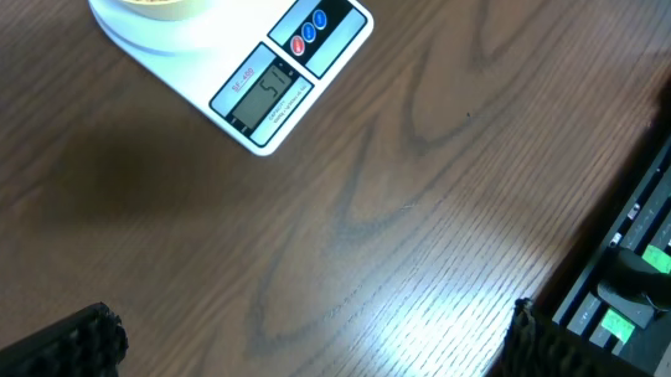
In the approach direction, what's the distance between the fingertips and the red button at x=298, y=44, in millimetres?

Approx. 275 millimetres.

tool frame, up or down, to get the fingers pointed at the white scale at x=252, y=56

The gripper should go up.

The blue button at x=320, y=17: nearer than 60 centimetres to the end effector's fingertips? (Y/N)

Y

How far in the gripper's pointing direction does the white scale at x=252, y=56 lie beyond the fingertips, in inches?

10.4 inches more.

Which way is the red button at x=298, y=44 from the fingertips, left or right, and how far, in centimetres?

Roughly 1.5 centimetres left.

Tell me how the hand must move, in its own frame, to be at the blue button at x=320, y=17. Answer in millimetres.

It's 3 millimetres right, 55 millimetres up and 288 millimetres forward.

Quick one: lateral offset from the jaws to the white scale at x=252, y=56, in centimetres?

Approximately 5.1 centimetres left.

